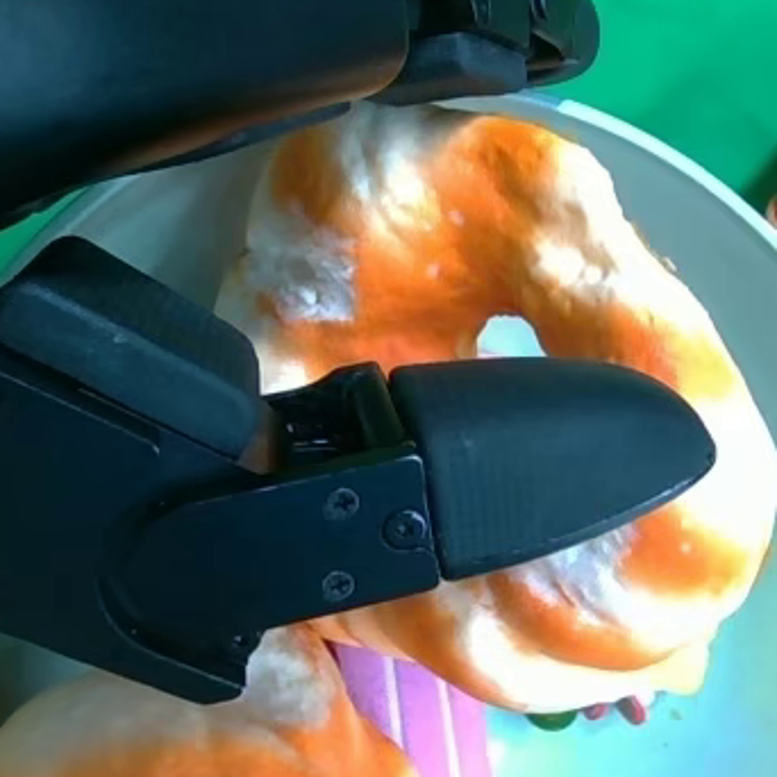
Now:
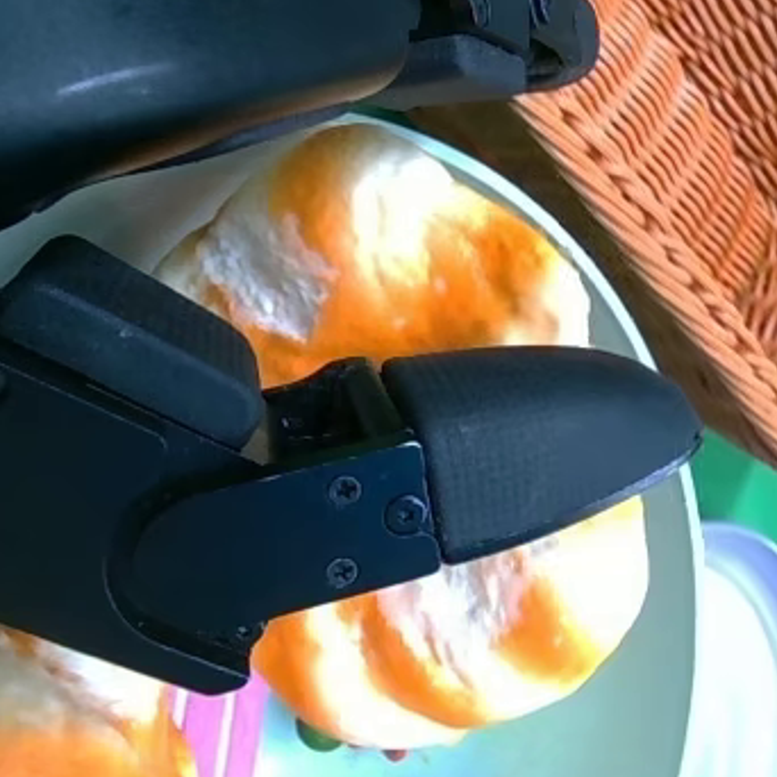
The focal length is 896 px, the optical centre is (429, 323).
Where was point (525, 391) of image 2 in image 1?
on the gripper
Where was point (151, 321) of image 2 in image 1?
on the gripper
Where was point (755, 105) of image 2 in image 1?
out of view
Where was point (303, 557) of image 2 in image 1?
on the gripper
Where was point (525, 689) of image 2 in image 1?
moved
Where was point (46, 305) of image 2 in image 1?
on the gripper
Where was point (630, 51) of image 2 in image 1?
out of view
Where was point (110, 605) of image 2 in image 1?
on the gripper
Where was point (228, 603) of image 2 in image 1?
on the gripper
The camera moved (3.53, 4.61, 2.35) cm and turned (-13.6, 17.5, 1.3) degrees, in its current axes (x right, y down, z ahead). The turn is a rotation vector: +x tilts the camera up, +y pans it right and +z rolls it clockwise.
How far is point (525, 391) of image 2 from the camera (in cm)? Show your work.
Same point in image 1: it moves with the camera, so can't triangulate
Depth ≈ 8.3 cm
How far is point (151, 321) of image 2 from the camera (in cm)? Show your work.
Same point in image 1: it moves with the camera, so can't triangulate
Depth ≈ 7.4 cm
